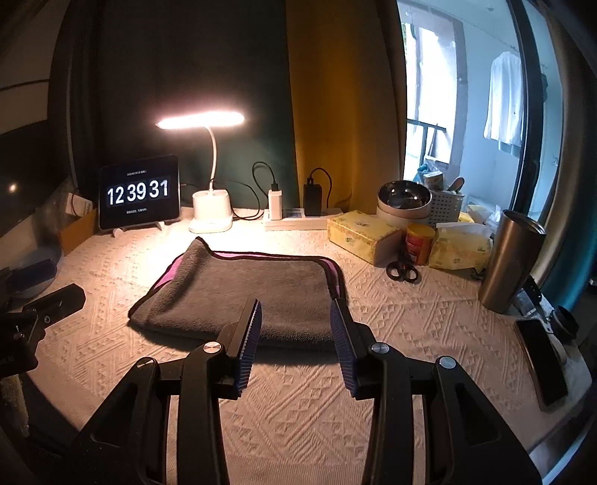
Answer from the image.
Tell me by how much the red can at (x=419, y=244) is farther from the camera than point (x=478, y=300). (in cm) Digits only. 8.5
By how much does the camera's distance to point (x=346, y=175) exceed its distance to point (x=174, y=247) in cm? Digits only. 9.0
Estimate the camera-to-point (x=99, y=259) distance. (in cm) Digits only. 36.8
